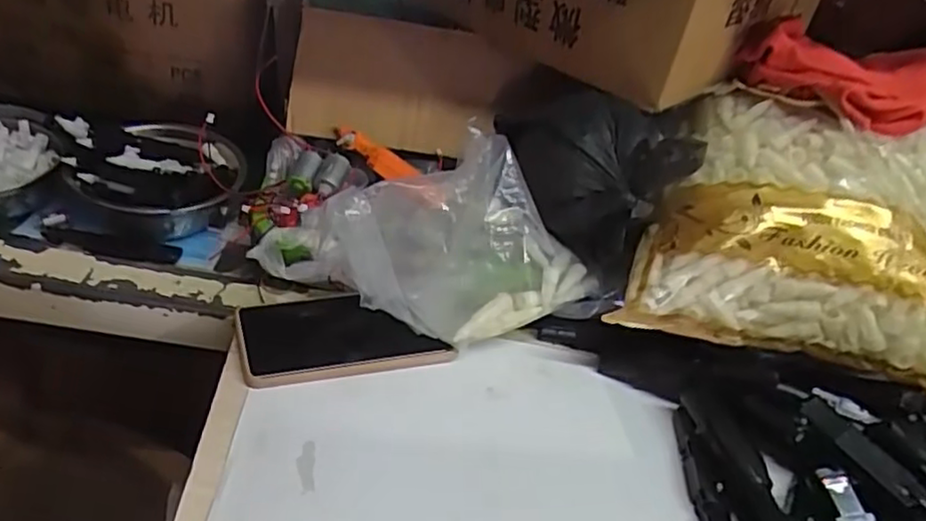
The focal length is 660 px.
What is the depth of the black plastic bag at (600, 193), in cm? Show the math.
Opposite edges: (498, 103), (657, 202)
Actual size ≈ 15.5 cm
Size in pixels = √((657 - 498)² + (202 - 103)²) = 187 px
Depth = focal length · actual size / size in pixels = 660 · 15.5 / 187 = 54.7 cm
